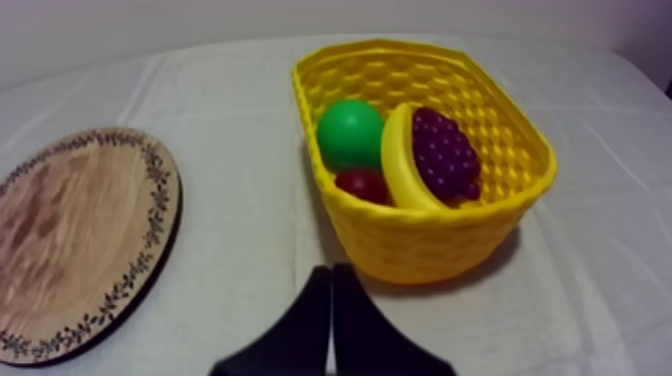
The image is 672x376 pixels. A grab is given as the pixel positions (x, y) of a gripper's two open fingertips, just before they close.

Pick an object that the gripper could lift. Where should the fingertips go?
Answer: [[298, 233], [354, 190]]

